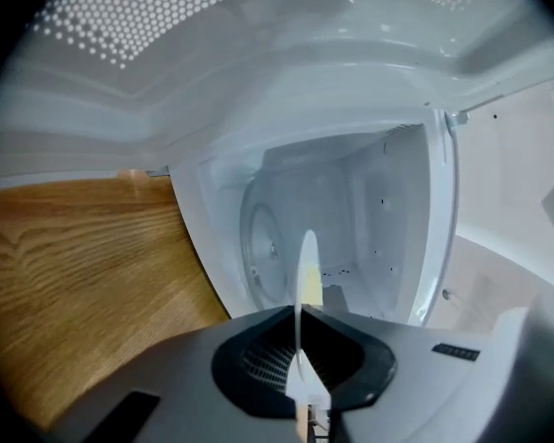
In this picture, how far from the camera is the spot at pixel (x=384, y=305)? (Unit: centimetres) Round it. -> 21 cm
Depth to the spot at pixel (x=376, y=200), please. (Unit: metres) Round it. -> 0.21 m
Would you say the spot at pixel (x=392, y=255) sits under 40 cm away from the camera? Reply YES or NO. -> YES
